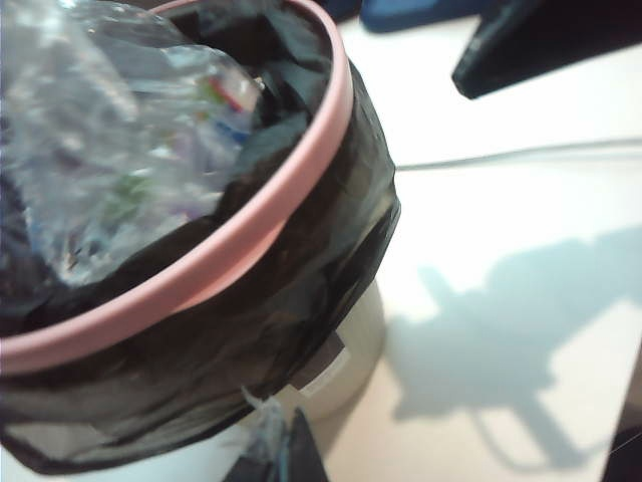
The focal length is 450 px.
**depth from camera for the bag @ x=301, y=301
Measure in cm. Format: JSON**
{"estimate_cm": 21.2}

**depth from camera for point x=181, y=210
Measure in cm. Format: JSON**
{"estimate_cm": 17.3}

**depth from camera for point x=202, y=314
Measure in cm. Format: JSON**
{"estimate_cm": 17.3}

**depth from camera for point x=46, y=318
Measure in cm. Format: JSON**
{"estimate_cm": 17.1}

**depth from camera for point x=293, y=397
Measure in cm. Format: JSON**
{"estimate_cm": 32.3}

**depth from camera for point x=254, y=395
Measure in cm. Format: JSON**
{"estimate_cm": 24.1}

**Which is nearer to the camera, would you say: point x=412, y=260 or point x=270, y=159? Format: JSON**
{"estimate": "point x=270, y=159"}

